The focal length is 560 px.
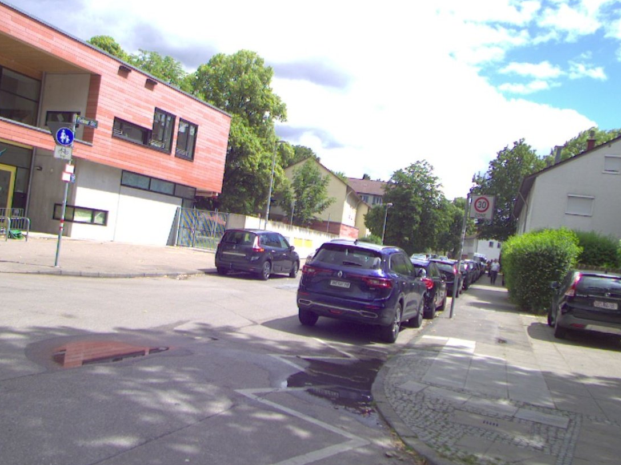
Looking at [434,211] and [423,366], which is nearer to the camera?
[423,366]

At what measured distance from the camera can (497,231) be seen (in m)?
73.1

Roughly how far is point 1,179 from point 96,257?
37.1ft

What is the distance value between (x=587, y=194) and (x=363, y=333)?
32.9 meters

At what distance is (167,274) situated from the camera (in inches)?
636

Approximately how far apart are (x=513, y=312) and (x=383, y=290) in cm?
1097

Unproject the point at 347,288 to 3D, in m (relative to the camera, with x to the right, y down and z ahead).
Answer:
(0.61, 0.93, 9.73)

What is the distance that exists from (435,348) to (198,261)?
1329 centimetres

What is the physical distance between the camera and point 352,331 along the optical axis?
1079 centimetres

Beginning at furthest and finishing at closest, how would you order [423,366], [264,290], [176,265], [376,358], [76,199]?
1. [76,199]
2. [176,265]
3. [264,290]
4. [376,358]
5. [423,366]

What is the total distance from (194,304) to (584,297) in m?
8.57

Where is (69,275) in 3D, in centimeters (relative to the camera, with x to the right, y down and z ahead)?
(-584, 100, 1327)

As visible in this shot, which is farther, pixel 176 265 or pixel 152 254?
pixel 152 254

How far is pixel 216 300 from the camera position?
39.8 ft

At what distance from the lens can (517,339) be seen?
12438 millimetres

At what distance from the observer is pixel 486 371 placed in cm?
819

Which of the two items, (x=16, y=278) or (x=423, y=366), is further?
(x=16, y=278)

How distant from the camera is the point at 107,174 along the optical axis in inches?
971

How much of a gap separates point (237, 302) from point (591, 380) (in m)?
7.01

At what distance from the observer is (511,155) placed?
72152 millimetres

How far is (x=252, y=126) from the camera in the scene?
5870cm

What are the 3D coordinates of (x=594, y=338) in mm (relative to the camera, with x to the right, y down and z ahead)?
(7115, 2585, 14683)

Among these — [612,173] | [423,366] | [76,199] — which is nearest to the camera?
[423,366]
